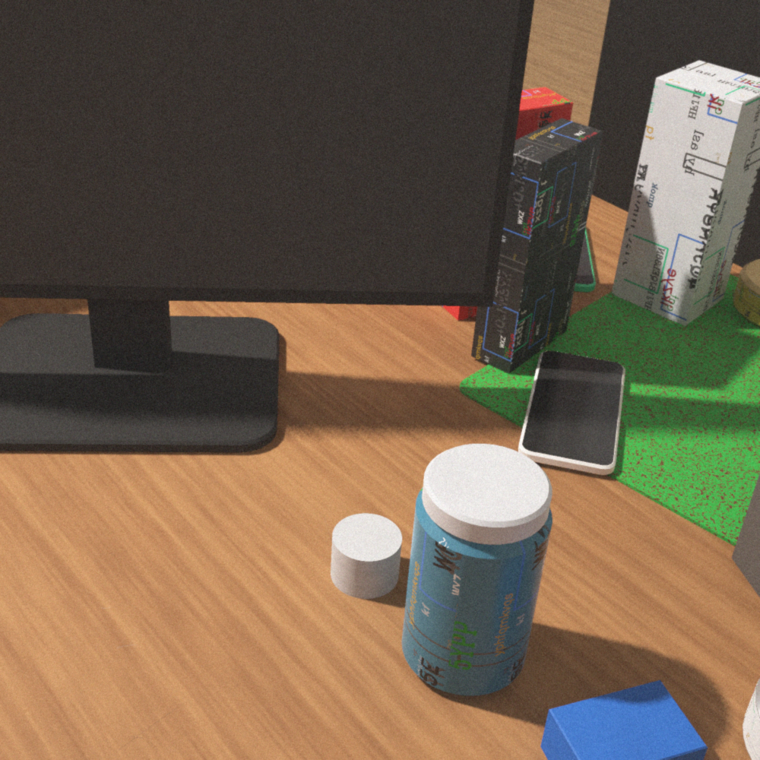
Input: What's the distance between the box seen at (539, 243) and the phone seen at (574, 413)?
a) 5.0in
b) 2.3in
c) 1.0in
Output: a
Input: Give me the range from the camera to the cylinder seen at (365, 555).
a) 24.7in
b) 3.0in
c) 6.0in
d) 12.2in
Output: a
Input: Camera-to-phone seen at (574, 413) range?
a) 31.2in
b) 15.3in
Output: a
